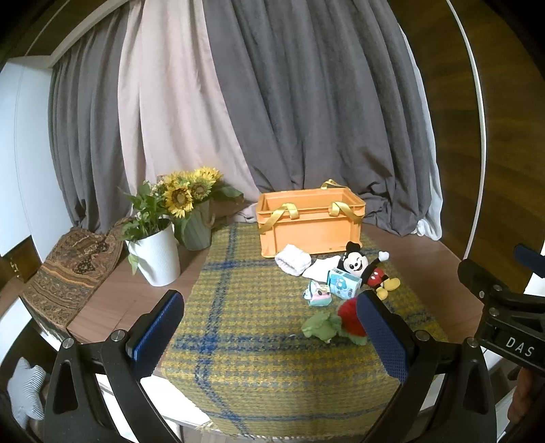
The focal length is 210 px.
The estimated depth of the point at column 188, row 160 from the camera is 71.5 cm.
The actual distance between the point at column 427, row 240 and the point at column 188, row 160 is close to 90.6 cm.
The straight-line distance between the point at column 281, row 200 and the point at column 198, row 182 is 27.3 cm.
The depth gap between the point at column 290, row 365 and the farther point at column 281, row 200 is 40.2 cm.
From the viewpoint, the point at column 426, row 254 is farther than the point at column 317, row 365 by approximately 22.5 cm.
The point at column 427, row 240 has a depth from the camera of 56.8 cm.
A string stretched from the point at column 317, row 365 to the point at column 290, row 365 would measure 4.3 cm.
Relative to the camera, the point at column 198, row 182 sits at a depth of 57.9 cm.
